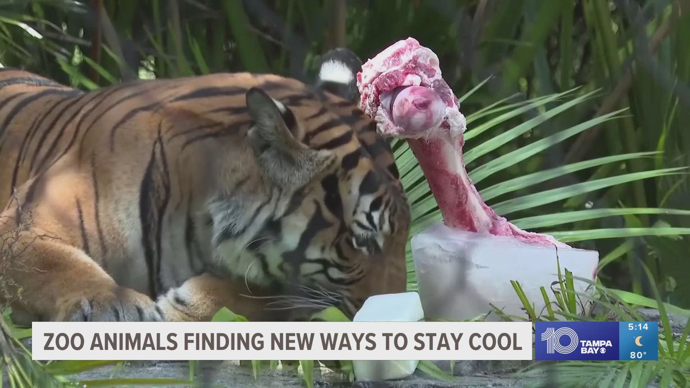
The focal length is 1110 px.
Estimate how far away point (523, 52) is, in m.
1.858
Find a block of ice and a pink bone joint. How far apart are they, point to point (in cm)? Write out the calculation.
Block of ice: at (489, 271), depth ≈ 141.2 cm
Pink bone joint: at (431, 134), depth ≈ 141.4 cm
Difference across the image ≈ 18.8 cm
Depth difference = 141.4 - 141.2 = 0.2 cm
Straight-line distance = √(difference across the image² + depth difference²) = √(18.8² + 0.2²) = 18.8 cm
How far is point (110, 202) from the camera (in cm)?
152.2
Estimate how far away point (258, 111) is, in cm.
145.4
